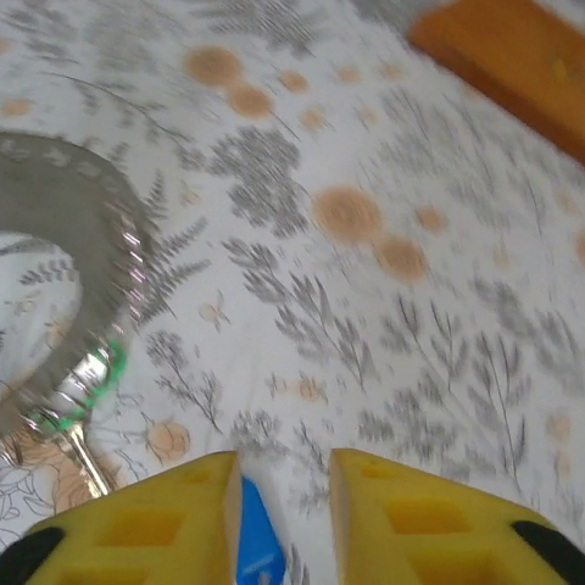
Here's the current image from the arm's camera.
Explaining to a person looking back at the camera: is the greenish key at column 96, row 375 on their left or right relative to the blue key at column 255, row 542?
=> Right
Once the picture is given a quarter turn to the left, is the greenish key at column 96, row 375 positioned lower or higher than the blue key at column 255, row 542?
=> Lower
